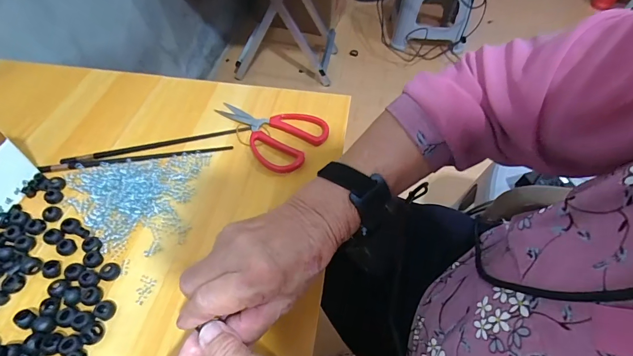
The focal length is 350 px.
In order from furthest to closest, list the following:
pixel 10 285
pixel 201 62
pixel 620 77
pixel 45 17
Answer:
pixel 201 62
pixel 45 17
pixel 10 285
pixel 620 77

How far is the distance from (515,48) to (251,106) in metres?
0.362

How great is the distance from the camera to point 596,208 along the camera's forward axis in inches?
8.81

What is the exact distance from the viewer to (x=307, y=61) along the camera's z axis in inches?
57.94

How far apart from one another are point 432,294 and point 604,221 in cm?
21.3

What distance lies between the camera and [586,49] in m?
0.238

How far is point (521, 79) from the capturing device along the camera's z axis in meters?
0.264

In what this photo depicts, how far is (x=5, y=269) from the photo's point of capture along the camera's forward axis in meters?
0.345

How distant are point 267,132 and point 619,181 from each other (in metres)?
0.375

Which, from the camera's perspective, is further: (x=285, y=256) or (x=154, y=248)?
(x=154, y=248)

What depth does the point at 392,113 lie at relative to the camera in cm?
31.8

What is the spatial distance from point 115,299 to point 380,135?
298mm

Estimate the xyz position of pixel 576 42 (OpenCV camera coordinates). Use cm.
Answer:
(18.5, -9.6, 24.7)

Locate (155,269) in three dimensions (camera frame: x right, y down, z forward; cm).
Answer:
(-16.4, 9.3, 35.4)

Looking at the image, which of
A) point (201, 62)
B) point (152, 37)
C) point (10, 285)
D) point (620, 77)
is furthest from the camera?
point (201, 62)

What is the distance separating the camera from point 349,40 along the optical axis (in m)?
1.597

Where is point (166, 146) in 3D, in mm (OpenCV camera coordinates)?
(-196, -41, 455)

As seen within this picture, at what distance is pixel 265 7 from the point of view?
1.600 m

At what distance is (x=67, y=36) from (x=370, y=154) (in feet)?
2.416

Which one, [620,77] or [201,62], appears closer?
[620,77]

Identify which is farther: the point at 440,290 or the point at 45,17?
the point at 45,17

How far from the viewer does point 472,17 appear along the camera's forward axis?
1329mm

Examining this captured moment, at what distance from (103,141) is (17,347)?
286 millimetres
